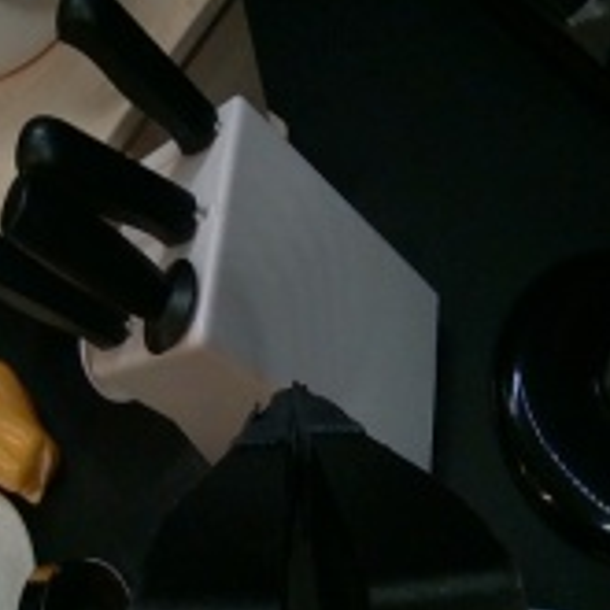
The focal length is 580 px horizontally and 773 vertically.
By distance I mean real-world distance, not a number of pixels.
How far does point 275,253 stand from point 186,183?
36 mm

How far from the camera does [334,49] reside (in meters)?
0.393

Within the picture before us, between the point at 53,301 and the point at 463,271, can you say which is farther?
the point at 463,271

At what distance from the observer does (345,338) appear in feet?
0.762

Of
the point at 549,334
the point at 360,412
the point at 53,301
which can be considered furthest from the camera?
the point at 549,334

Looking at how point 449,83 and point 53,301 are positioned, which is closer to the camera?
point 53,301

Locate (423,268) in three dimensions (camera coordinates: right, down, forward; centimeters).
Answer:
(6.5, -1.5, 32.9)

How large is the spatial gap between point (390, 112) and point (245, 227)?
19.8 centimetres

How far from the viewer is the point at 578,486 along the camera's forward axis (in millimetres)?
267

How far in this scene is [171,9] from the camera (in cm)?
26.1

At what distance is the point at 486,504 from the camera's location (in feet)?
0.922

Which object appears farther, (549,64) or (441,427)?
(549,64)

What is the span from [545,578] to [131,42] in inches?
9.51

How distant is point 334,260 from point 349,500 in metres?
0.147

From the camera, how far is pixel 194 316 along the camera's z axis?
180mm

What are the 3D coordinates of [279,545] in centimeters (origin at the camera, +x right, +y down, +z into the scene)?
(-0.4, 2.6, 8.1)

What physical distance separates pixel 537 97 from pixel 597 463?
6.70 inches

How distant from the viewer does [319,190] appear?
0.763ft

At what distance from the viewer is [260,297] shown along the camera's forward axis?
199 millimetres

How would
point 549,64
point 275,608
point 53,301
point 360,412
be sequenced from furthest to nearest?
point 549,64, point 360,412, point 53,301, point 275,608

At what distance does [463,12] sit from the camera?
387 mm

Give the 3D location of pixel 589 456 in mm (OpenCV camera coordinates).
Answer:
(129, 52, 269)

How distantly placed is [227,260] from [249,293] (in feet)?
0.039
